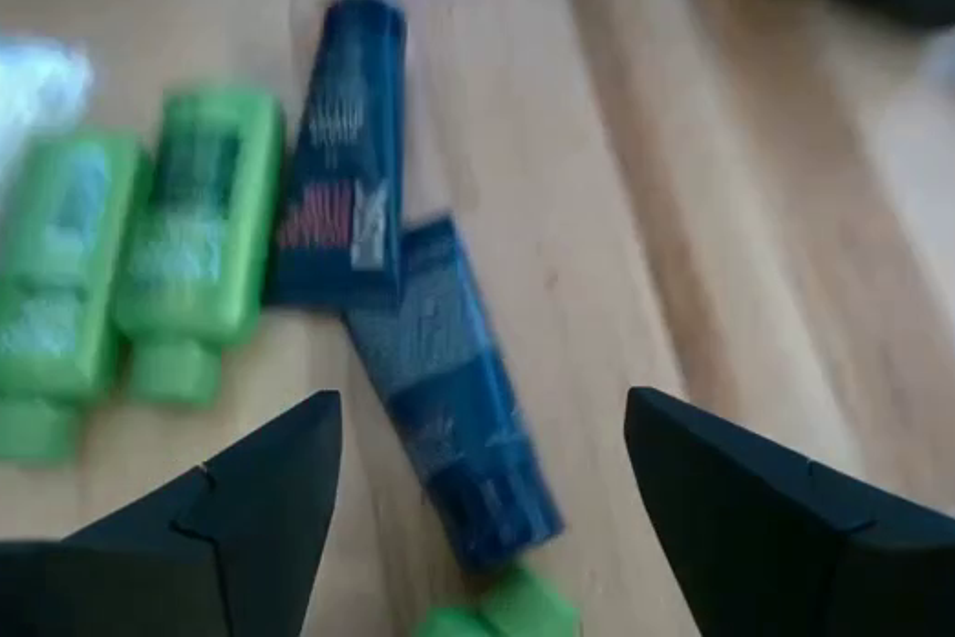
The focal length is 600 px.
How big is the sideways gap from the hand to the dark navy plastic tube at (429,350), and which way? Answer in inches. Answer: 0.5 inches to the left
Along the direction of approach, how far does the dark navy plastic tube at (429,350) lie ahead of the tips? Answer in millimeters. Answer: 50 millimeters
